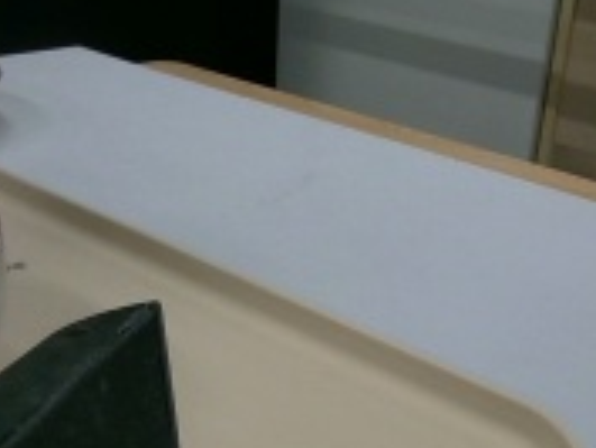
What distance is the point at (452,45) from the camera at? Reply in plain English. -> The camera depth at the point at (452,45) is 153.1 centimeters.
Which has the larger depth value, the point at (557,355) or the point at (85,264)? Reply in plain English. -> From the camera's viewpoint, the farther of the point at (557,355) and the point at (85,264) is the point at (85,264).
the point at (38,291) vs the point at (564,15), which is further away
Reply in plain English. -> Comparing how far the point at (38,291) and the point at (564,15) are from the camera, the farther is the point at (564,15).
